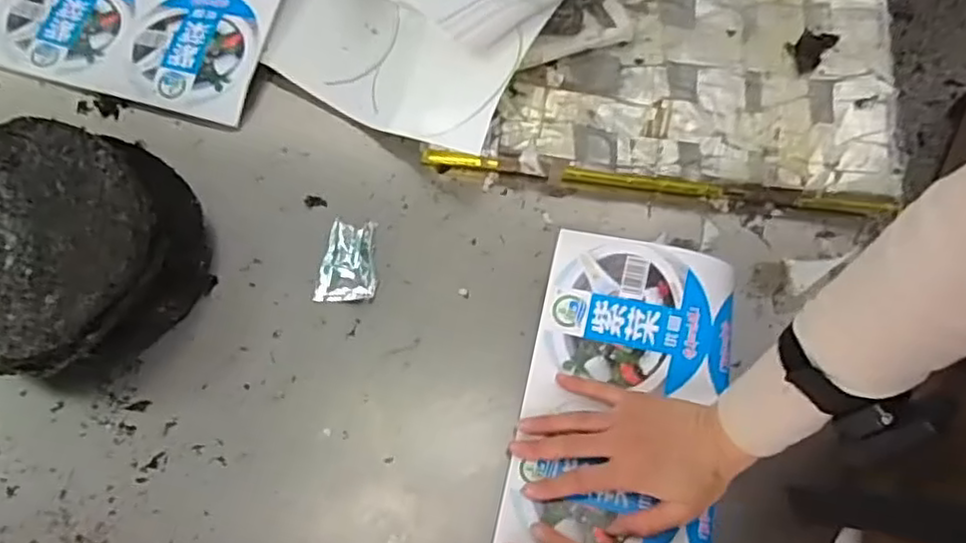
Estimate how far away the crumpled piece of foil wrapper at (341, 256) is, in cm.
60.5
